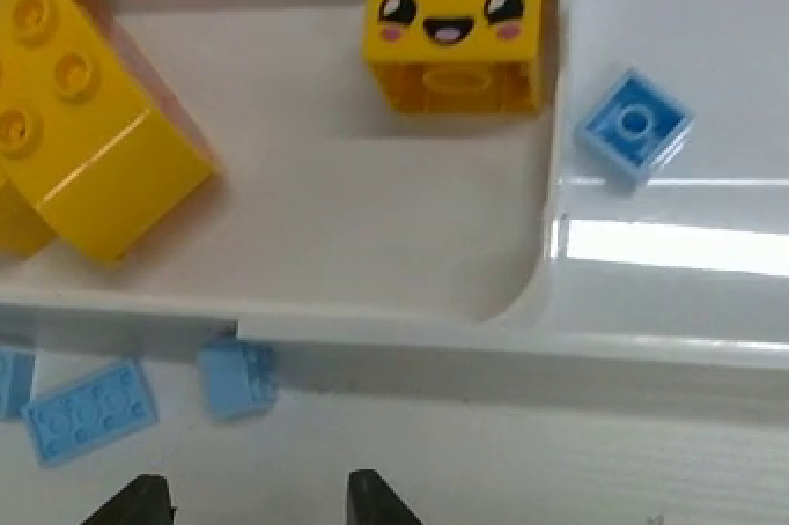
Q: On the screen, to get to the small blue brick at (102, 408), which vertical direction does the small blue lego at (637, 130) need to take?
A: Down
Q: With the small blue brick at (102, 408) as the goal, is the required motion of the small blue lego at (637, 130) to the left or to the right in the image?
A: Left
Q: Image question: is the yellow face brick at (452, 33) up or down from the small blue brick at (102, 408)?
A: Up
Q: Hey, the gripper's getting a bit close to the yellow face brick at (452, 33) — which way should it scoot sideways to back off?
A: Left
